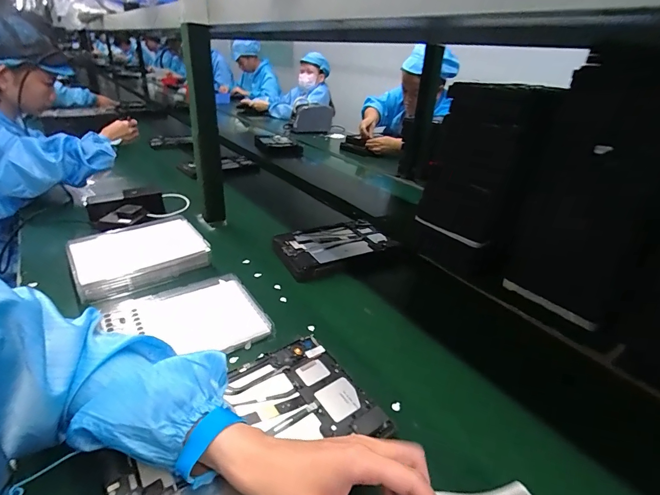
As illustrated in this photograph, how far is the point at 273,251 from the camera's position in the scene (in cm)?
74.8

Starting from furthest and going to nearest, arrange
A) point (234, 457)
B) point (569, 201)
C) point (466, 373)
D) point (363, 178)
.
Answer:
point (363, 178), point (569, 201), point (466, 373), point (234, 457)

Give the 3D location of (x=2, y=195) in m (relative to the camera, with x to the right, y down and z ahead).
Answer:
(-0.741, -0.118, 0.831)

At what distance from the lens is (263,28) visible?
1.774 m

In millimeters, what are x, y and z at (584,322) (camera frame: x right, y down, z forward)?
(410, 120, 591)

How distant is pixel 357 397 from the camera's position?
0.392 m

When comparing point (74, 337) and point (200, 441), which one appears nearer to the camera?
point (200, 441)

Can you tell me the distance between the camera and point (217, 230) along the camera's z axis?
33.17 inches

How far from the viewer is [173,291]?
0.602 meters

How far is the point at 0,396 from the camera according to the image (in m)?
0.307

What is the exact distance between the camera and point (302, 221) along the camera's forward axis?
107.6 cm

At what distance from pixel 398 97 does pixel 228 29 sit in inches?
49.56

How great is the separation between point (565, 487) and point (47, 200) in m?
1.204

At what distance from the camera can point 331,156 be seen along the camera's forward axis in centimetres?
161.8

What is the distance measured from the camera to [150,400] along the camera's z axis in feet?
0.982

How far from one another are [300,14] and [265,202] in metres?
0.712

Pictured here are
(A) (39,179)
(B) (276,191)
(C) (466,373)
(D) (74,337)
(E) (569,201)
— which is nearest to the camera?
(D) (74,337)

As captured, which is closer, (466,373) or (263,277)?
(466,373)

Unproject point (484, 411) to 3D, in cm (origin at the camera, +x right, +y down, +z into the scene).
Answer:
(19.0, 20.2, 45.2)

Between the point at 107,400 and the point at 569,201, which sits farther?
the point at 569,201

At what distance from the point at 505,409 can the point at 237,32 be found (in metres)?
2.225

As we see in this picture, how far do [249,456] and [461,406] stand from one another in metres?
0.288

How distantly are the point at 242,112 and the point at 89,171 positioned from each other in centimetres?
169.5
